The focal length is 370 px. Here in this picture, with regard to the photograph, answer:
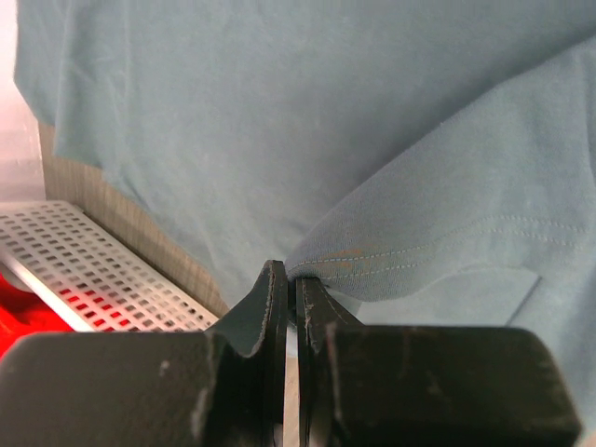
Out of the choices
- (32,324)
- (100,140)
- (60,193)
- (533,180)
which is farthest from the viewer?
(60,193)

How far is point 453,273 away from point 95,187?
0.351 m

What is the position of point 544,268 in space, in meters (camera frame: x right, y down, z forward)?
(0.119, 0.021, 0.175)

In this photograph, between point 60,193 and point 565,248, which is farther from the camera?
point 60,193

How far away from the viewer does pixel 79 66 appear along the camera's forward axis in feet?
0.957

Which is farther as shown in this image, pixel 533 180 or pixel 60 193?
pixel 60 193

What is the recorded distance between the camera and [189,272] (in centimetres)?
34.5

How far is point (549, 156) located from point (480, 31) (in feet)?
0.207

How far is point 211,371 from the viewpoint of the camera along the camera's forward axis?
3.3 cm

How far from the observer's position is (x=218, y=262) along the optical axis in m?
0.306

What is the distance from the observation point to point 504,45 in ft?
0.510

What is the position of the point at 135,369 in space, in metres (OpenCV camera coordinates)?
(-0.014, 0.013, 0.032)

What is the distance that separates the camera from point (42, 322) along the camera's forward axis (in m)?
0.266

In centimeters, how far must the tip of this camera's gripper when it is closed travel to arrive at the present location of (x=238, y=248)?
14.7

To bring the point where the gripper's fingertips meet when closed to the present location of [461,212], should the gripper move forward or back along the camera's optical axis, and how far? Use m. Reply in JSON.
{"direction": "forward", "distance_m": 0.023}

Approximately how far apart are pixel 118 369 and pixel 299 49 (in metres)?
0.205

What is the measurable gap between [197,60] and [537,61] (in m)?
0.195

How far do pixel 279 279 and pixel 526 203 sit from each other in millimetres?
125

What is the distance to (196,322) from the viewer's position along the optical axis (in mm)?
319

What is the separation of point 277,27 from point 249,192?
109mm

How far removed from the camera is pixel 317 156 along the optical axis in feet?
0.737

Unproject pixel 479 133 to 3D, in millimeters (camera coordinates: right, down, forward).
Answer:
(82, -42, 165)

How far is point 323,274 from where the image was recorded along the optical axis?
0.140m

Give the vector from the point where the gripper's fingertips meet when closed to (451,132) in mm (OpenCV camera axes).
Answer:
(75, -62, 21)

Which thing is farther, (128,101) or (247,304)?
(128,101)

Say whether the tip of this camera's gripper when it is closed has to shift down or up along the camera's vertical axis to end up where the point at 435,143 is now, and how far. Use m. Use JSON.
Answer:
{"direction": "up", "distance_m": 0.057}

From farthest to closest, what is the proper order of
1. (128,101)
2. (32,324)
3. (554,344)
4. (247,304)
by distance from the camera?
(128,101), (32,324), (554,344), (247,304)
